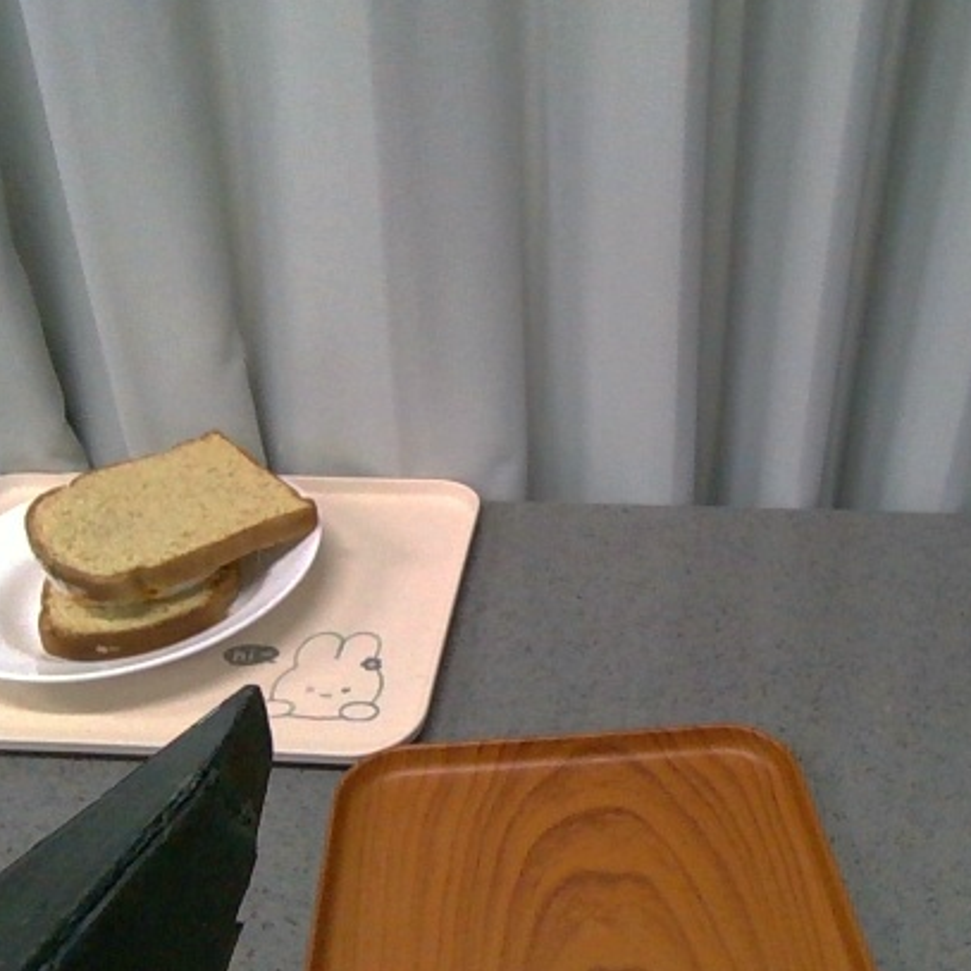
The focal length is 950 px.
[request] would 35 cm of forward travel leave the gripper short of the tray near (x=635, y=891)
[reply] nope
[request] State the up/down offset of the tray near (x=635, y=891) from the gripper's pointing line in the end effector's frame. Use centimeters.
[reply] 28.0 cm down
